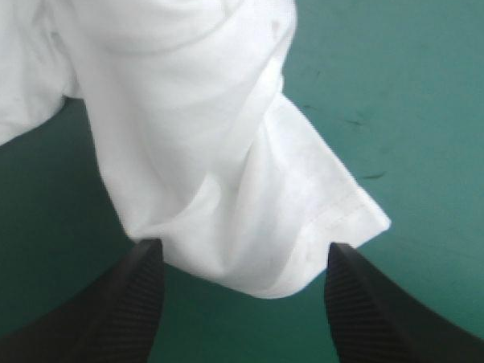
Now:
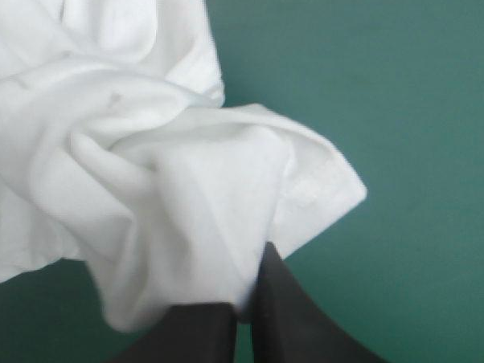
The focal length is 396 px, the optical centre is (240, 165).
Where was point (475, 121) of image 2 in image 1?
out of view
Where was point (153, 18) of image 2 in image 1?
out of view
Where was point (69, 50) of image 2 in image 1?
out of view
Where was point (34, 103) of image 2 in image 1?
out of view
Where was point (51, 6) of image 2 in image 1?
out of view
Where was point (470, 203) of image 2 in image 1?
out of view
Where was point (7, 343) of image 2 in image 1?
out of view
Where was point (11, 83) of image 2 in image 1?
out of view
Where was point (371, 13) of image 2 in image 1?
out of view
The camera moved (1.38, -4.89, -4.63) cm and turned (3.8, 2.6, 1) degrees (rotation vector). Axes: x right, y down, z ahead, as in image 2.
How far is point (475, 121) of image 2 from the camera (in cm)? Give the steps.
Match in image 1: out of view, so can't triangulate
Depth by eye ≈ 18.9 cm
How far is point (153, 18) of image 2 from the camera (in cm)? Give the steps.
Match in image 1: out of view, so can't triangulate
Depth by eye ≈ 15.4 cm
